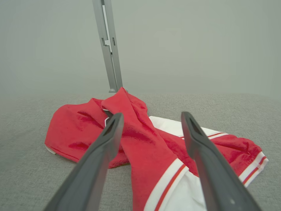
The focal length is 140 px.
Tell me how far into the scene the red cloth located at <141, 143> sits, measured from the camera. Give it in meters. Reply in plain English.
The camera sees the red cloth located at <141, 143> at a depth of 0.20 m.

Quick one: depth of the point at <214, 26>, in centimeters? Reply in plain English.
From where the picture was taken, the point at <214, 26> is about 61 cm away.

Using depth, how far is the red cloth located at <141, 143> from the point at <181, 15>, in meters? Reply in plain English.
Going straight from the red cloth located at <141, 143> to the point at <181, 15> covers 0.62 m.

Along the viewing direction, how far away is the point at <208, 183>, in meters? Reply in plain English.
The distance from the camera to the point at <208, 183> is 0.06 m.

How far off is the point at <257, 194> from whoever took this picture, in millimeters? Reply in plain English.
Relative to the camera, the point at <257, 194> sits at a depth of 171 mm.

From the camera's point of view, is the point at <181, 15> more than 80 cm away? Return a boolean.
False

